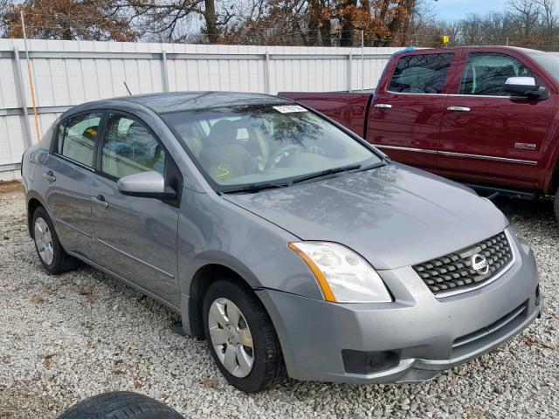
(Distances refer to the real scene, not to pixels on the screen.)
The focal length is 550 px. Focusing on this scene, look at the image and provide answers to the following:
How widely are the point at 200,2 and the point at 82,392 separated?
21.5 m

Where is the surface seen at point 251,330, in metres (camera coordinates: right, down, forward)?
(-0.14, 0.61, 2.79)

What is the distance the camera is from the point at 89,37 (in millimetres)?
19266

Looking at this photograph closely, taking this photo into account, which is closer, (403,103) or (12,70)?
(403,103)

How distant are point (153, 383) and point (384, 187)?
180 cm

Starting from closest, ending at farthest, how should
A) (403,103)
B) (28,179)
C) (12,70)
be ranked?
1. (28,179)
2. (403,103)
3. (12,70)

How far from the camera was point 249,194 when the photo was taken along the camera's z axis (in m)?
3.14

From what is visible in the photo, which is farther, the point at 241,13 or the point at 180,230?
the point at 241,13

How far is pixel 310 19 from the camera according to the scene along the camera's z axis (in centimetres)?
2266

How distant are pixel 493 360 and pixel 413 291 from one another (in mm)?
1102

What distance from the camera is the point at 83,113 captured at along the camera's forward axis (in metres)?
4.48

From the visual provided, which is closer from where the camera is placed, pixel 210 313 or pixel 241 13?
pixel 210 313

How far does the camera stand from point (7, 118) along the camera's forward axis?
359 inches

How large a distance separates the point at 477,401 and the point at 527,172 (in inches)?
126

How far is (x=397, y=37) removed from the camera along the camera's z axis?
24.0m

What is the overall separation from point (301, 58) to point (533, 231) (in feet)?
27.4

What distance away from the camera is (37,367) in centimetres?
344

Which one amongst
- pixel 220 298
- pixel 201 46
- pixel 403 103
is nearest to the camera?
pixel 220 298

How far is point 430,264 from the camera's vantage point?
2625 mm

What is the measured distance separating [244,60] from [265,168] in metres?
8.81

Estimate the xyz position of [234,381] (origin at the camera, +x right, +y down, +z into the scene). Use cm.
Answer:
(-25, 94, 302)

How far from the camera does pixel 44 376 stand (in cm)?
332

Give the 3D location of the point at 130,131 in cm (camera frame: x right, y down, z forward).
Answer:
(-104, -55, 384)
